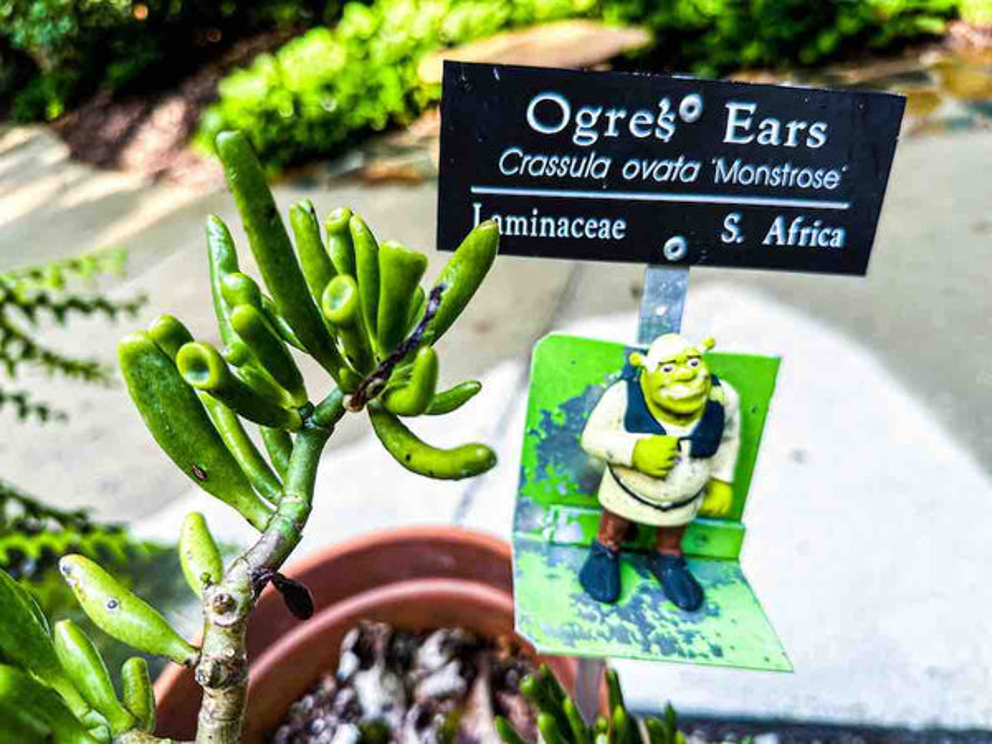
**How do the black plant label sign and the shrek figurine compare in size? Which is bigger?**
The black plant label sign

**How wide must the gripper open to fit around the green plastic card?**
5.2 centimetres

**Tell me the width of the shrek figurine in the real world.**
3.0 centimetres

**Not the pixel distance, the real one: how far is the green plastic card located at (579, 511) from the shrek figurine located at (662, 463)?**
3.1 centimetres

